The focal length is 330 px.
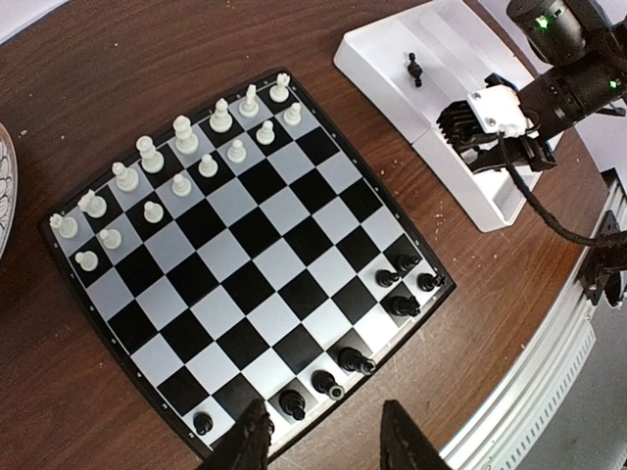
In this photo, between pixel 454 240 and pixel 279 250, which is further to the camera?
pixel 454 240

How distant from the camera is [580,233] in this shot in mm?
417

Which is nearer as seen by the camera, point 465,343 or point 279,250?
point 279,250

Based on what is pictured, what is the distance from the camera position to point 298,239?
272mm

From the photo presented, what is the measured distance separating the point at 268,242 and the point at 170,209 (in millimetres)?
86

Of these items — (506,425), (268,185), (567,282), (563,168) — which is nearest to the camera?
(268,185)

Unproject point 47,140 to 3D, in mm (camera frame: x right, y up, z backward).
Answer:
(-271, 103, -236)

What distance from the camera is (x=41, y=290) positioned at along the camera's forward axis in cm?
21.7

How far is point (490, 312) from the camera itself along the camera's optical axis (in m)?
0.335

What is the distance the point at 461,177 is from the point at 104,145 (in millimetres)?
355

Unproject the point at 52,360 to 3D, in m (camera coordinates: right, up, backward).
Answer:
(-0.235, -0.101, -0.209)

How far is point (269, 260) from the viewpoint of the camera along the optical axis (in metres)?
0.263

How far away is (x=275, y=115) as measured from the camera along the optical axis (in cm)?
28.8

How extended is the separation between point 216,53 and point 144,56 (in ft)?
0.260

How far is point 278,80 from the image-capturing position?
0.268 meters

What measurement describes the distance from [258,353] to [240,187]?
0.136 meters

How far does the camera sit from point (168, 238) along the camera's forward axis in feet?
0.798
